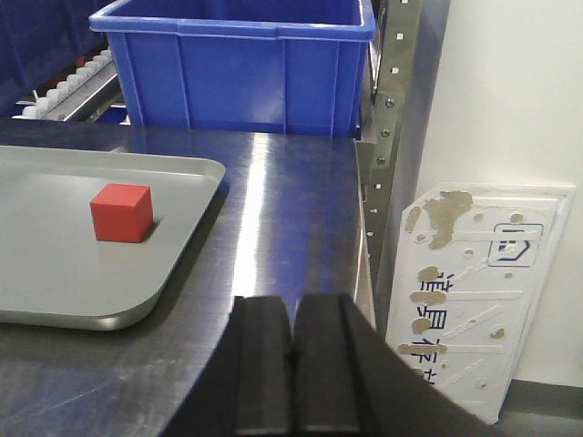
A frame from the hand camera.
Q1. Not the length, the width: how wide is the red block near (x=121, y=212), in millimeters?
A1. 47

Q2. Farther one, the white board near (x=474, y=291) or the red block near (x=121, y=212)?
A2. white board

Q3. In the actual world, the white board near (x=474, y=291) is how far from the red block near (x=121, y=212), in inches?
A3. 32.7

